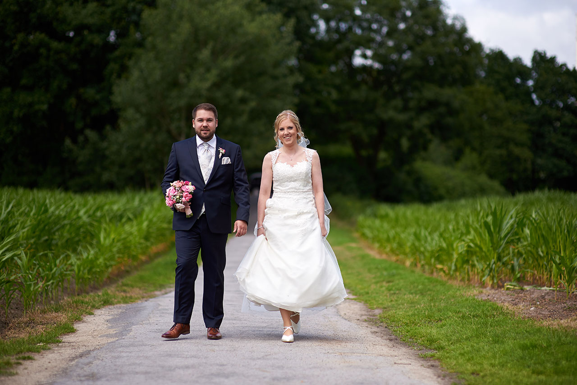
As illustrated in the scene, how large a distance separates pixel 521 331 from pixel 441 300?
2408mm

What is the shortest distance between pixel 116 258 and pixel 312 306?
6.46m

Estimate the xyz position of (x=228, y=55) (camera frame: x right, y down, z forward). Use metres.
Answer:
(-3.01, -6.90, 27.91)

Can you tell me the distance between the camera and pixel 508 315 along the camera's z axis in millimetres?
6473

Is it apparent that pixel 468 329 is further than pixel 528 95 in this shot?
No

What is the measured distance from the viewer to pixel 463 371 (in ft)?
15.0

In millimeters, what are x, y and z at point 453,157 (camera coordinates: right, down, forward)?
(15741, -3381, 52875)

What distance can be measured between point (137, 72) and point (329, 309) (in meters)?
20.4

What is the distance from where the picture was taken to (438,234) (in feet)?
37.4

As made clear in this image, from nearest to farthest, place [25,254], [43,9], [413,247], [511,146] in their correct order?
[25,254]
[413,247]
[43,9]
[511,146]

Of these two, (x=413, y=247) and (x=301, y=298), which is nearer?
(x=301, y=298)

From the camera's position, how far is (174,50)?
85.1ft

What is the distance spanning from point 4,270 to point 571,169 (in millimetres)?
23541

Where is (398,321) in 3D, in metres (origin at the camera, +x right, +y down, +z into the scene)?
(1.38, 1.62, 6.95)

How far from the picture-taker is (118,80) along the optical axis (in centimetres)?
2953

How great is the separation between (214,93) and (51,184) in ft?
34.6

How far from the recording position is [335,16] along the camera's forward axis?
39.9 metres

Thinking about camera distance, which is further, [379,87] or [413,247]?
[379,87]

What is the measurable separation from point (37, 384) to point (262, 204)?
2761mm

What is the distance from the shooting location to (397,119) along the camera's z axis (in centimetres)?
3862

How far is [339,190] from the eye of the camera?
3947cm

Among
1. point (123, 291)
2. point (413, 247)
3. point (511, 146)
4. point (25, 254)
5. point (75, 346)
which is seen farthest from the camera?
point (511, 146)

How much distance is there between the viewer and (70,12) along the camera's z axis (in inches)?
1074
